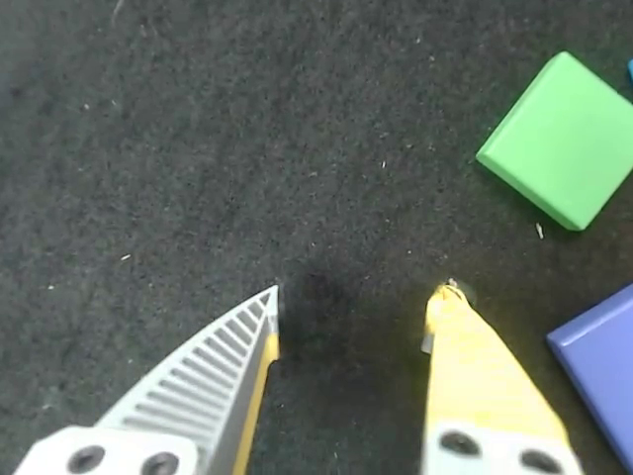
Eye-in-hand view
I'd like the distance from the camera to the spot at pixel (531, 385). Give it in meters.
0.090 metres
Report the depth value at the spot at pixel (389, 242). Give it in meters.
0.131 metres
So how far away from us is the spot at pixel (30, 152) in this picture, in meters?
0.132 metres
Tell me the distance from the viewpoint to the spot at pixel (38, 296). Give it in meters.
0.134 metres
From the viewpoint of this shot, is the spot at pixel (322, 205) under 0.065 metres away?
no
depth of the spot at pixel (115, 364)
Give it in meters.
0.134 metres
